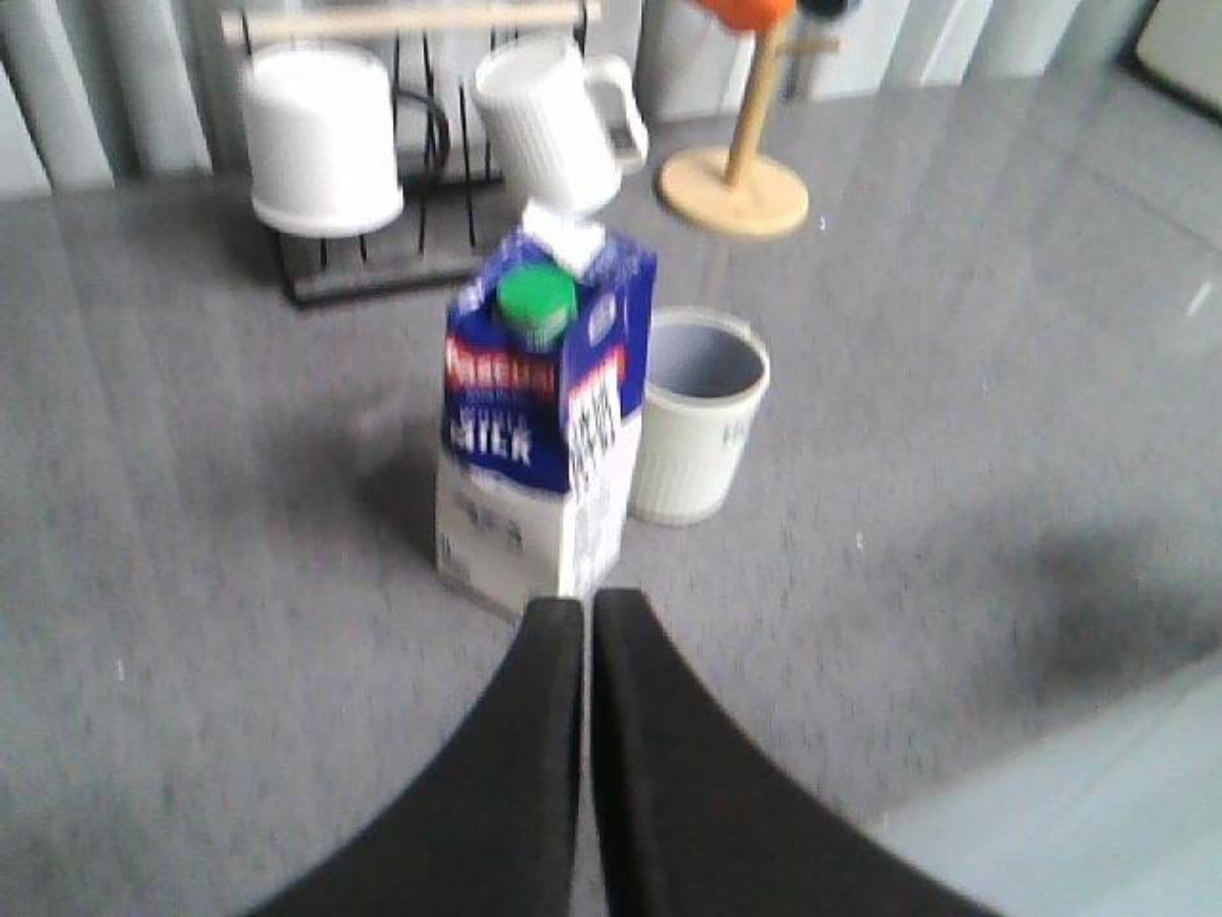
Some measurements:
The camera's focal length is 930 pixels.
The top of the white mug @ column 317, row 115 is 15.4 centimeters above the work surface.
